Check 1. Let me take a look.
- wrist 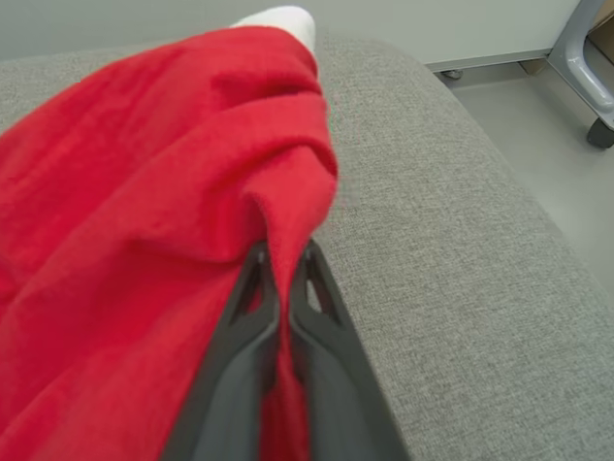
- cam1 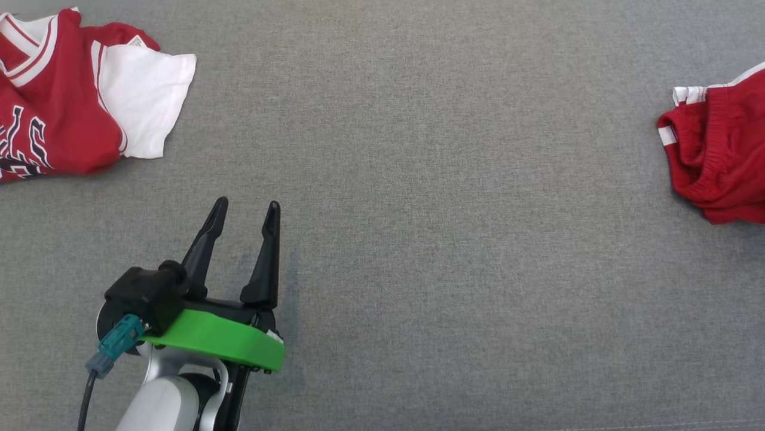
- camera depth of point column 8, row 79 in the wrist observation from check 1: 8.7 in
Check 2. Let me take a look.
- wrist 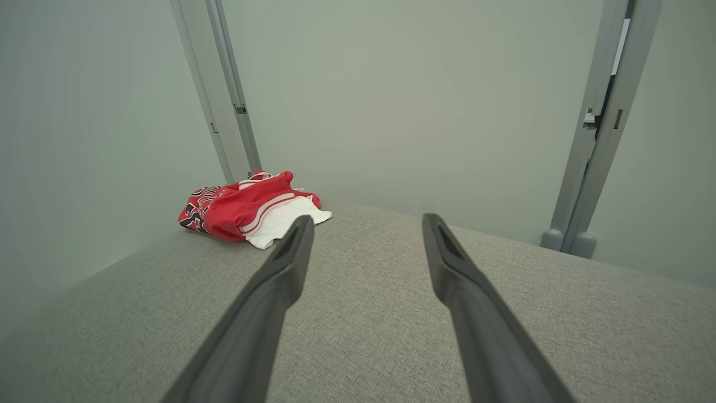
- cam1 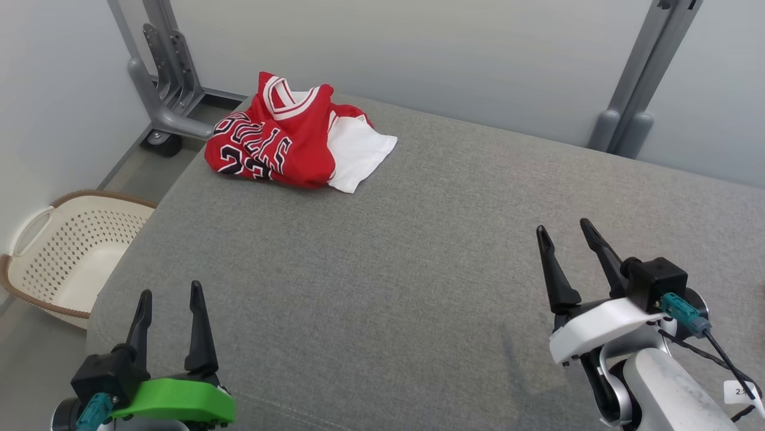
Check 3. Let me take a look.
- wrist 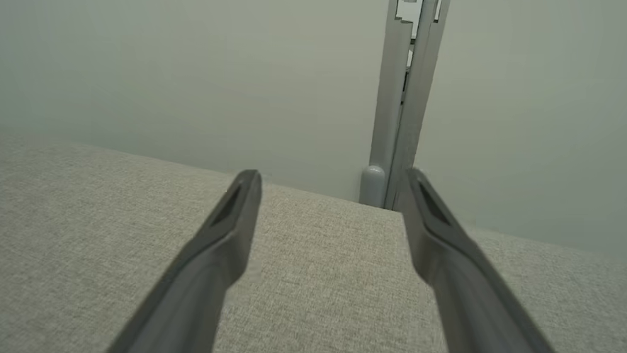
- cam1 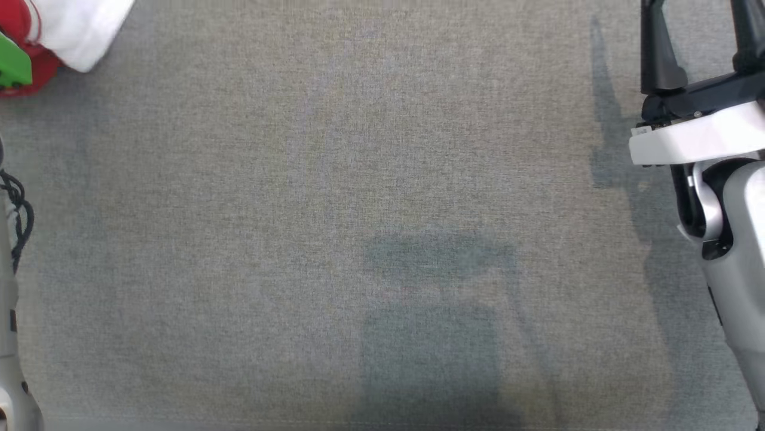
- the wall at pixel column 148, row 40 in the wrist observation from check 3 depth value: 20.2 in
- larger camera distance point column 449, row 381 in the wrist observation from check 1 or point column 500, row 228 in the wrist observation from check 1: point column 500, row 228 in the wrist observation from check 1
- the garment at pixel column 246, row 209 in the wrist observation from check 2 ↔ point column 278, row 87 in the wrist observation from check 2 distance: 20.6 in
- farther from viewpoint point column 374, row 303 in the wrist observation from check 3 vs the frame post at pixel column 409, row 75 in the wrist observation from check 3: the frame post at pixel column 409, row 75 in the wrist observation from check 3
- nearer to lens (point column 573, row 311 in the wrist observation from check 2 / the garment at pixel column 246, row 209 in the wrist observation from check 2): point column 573, row 311 in the wrist observation from check 2
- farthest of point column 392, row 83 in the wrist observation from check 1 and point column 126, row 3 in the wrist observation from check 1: point column 126, row 3 in the wrist observation from check 1
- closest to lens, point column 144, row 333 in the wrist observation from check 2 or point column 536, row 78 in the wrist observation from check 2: point column 144, row 333 in the wrist observation from check 2
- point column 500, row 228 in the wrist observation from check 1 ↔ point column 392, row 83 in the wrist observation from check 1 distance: 3.9 in
